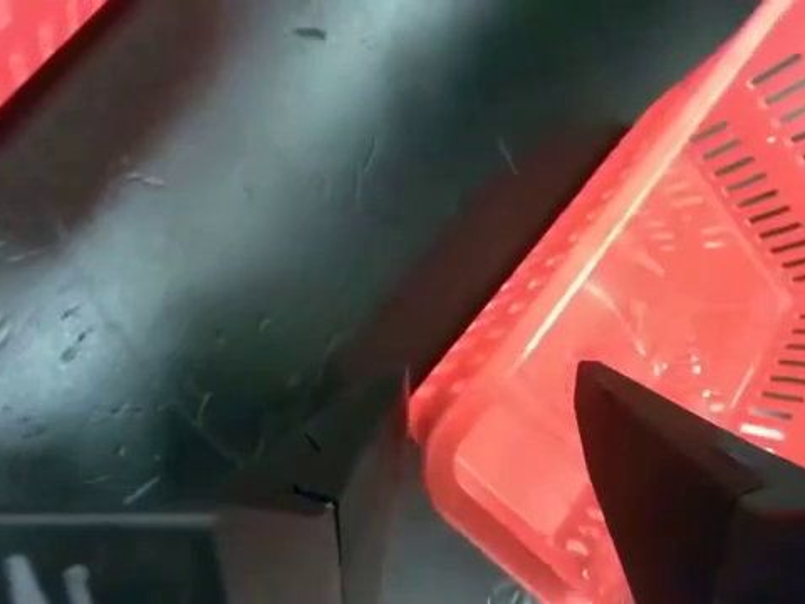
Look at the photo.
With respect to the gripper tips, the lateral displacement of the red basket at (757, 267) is 9.1 cm to the right.
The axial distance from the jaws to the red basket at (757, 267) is 8.0 cm.
